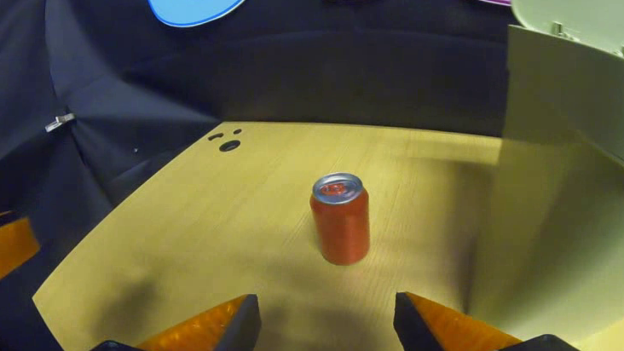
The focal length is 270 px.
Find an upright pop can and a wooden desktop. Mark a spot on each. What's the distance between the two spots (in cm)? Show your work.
Upright pop can: at (341, 218), depth ≈ 27.5 cm
Wooden desktop: at (186, 228), depth ≈ 44.5 cm
Offset in the image plane ≈ 27.0 cm
Depth offset = 44.5 − 27.5 = 17.0 cm
Distance = √(offset in the image plane² + depth offset²) = √(27.0² + 17.0²) = 31.9 cm
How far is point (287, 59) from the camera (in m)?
0.483
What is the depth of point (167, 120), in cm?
70.3
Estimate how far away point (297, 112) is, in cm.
62.5
